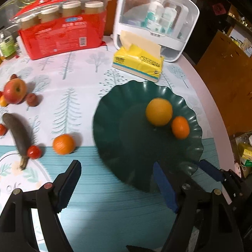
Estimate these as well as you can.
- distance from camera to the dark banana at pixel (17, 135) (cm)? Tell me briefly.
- It's roughly 15.9 centimeters from the lens.
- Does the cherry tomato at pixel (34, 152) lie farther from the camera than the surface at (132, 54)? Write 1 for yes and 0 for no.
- 0
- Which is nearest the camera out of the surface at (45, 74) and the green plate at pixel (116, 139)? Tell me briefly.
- The nearer one is the green plate at pixel (116, 139).
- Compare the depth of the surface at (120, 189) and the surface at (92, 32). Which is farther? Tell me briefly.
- The surface at (92, 32), I'd say.
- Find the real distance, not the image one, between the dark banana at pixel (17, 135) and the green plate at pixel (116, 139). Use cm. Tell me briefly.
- roughly 19.9 centimeters
